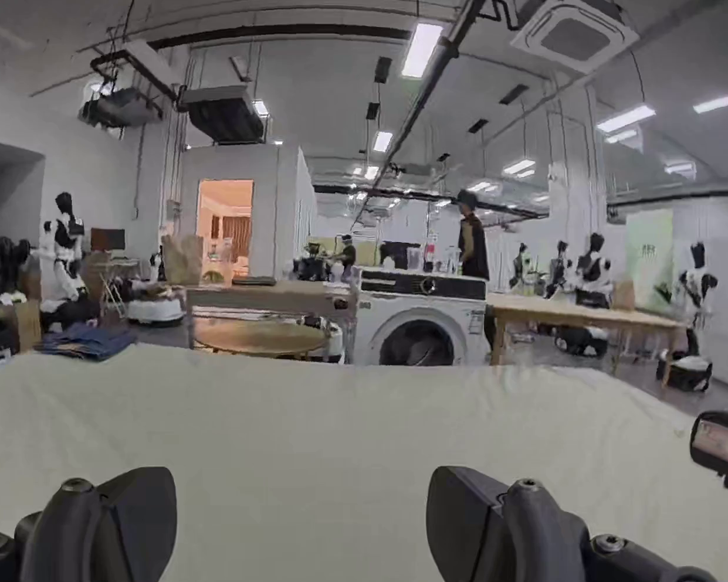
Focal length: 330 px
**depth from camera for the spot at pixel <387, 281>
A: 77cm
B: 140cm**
B: 140cm

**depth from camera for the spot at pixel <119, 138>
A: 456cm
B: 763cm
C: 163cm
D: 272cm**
A: 456cm

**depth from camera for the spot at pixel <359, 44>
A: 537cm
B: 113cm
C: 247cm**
A: 537cm

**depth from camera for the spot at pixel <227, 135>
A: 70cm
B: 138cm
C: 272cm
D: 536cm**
D: 536cm

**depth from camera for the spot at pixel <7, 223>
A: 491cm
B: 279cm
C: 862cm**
B: 279cm

